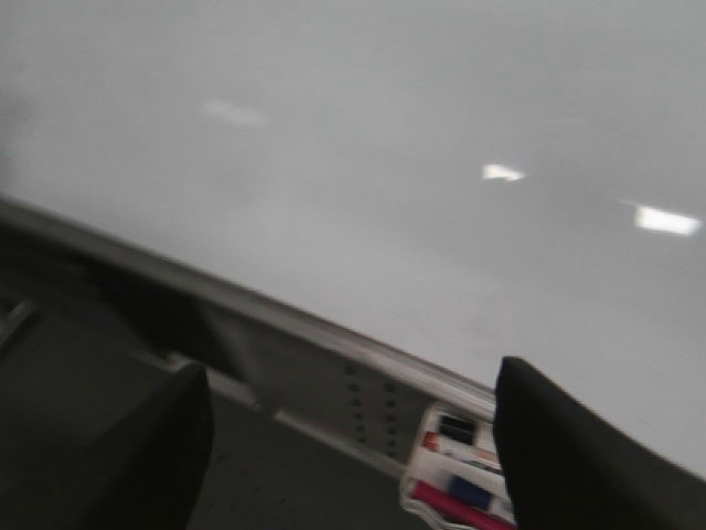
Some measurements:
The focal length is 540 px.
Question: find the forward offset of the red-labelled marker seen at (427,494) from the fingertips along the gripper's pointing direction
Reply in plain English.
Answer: The approach depth from the fingertips to the red-labelled marker seen at (427,494) is about 23.2 centimetres.

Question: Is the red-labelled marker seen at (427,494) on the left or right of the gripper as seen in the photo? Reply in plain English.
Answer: To line up with the red-labelled marker seen at (427,494), the gripper must shift right.

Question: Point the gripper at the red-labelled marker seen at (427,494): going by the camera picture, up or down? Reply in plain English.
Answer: In the wrist camera frame, the gripper points at the red-labelled marker seen at (427,494) by going down.

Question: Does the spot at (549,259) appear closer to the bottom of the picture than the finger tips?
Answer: No.

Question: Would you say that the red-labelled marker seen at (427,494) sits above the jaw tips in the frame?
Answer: No.

